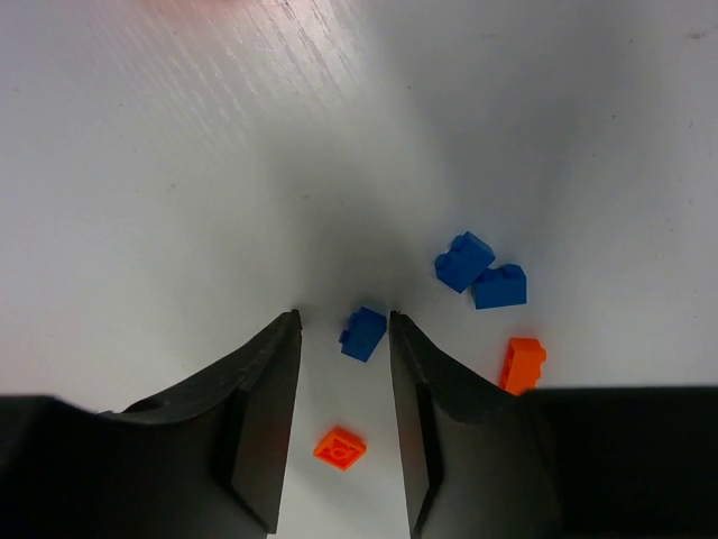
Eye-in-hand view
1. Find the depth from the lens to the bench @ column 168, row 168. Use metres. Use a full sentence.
From the viewpoint of this photo, the bench @ column 168, row 168 is 0.13 m away.
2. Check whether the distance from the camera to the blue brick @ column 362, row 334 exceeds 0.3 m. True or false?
false
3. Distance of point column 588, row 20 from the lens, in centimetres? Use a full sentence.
Seen from the camera, point column 588, row 20 lies at a depth of 11 cm.
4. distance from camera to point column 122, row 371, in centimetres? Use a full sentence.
From the lens, point column 122, row 371 is about 17 cm away.
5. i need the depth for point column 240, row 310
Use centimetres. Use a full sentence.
The camera is separated from point column 240, row 310 by 15 cm.
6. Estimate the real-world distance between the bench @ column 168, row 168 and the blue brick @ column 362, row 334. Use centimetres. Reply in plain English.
Straight-line distance, the bench @ column 168, row 168 to the blue brick @ column 362, row 334: 8 cm.
